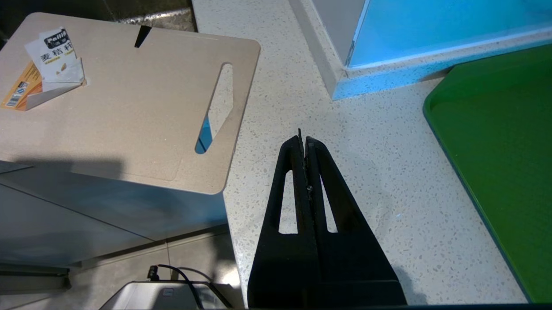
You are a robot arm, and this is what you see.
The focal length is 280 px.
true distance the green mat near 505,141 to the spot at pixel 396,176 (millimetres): 161
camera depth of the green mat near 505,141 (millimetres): 372
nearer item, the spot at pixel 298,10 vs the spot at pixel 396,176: spot at pixel 396,176
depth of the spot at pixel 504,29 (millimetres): 376
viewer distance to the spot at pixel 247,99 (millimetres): 393
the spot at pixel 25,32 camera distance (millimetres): 436
